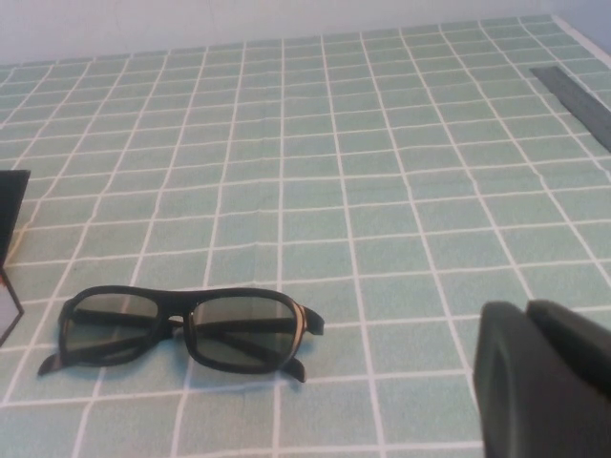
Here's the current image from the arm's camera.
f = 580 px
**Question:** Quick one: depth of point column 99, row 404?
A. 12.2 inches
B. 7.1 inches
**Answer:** A. 12.2 inches

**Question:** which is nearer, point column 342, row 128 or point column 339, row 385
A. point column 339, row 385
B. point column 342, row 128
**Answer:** A. point column 339, row 385

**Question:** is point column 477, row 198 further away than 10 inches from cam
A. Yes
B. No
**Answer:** A. Yes

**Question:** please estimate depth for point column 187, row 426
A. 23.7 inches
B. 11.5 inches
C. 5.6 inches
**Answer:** B. 11.5 inches

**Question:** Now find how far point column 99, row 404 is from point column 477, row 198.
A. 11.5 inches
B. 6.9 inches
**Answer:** A. 11.5 inches

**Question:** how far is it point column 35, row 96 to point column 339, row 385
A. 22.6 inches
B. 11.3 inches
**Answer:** A. 22.6 inches

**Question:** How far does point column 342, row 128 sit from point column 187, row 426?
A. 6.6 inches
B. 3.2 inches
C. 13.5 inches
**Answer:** C. 13.5 inches

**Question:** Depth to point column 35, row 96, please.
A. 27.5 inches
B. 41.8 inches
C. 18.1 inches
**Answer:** A. 27.5 inches

